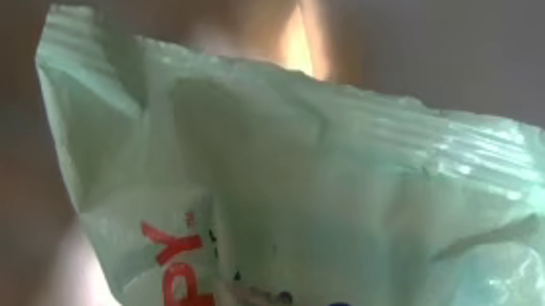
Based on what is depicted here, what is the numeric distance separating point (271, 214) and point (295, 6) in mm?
169

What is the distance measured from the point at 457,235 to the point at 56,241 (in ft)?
0.555

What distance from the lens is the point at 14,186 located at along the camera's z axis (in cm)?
21.6

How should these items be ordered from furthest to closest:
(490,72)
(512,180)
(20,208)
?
(490,72) > (20,208) > (512,180)

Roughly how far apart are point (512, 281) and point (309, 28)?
0.177 m

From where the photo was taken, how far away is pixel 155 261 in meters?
0.086

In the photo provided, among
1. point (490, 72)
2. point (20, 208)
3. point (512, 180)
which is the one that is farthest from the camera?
point (490, 72)

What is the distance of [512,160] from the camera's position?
90 millimetres

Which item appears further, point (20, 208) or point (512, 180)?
point (20, 208)

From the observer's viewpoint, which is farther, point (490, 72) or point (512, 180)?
point (490, 72)

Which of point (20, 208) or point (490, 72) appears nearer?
point (20, 208)

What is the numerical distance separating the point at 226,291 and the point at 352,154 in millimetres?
25

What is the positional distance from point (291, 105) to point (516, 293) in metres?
0.039

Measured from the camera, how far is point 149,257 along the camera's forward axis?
0.286 ft

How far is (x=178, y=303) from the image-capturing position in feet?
0.271

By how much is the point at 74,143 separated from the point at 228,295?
0.034 meters

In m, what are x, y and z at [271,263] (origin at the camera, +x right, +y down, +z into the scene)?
(0.000, 0.015, 0.085)

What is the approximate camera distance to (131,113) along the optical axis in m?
0.095

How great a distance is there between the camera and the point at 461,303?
80 millimetres

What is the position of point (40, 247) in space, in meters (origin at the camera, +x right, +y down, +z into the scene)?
(-0.079, 0.032, 0.221)

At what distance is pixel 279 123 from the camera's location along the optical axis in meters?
0.090

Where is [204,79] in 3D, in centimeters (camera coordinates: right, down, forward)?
(-1.0, -1.1, 9.4)

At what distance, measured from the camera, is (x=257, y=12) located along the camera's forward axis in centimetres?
23.6
